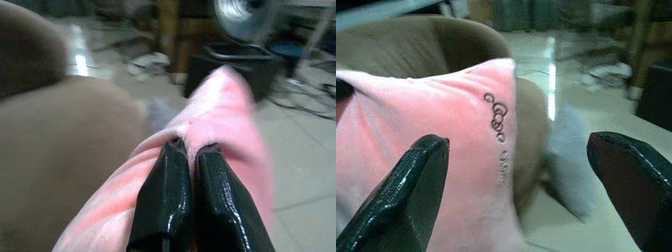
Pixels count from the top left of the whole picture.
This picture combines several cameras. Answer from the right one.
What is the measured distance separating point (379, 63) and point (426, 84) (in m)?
0.65

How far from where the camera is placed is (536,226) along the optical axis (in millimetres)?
821

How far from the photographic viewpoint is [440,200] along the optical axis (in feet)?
0.29

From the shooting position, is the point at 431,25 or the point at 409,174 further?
the point at 431,25

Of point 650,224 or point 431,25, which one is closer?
point 650,224

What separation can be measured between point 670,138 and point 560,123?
71.5cm

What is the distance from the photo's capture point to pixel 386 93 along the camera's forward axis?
0.21 meters

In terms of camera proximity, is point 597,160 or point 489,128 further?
point 489,128

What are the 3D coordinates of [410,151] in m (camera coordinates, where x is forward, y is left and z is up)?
(0.077, 0.033, -0.009)

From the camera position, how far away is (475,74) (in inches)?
10.81

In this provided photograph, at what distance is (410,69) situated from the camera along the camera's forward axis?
847 millimetres

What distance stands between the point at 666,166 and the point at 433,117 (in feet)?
0.68

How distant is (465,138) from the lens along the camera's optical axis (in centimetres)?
24.0

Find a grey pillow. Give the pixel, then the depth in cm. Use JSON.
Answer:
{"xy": [572, 163], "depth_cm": 69.8}

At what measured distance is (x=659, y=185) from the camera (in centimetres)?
6.2

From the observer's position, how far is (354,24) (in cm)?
77.9

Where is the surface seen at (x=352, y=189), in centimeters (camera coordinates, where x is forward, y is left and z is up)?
(20.3, 14.2, -6.1)

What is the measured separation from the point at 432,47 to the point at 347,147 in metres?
0.82
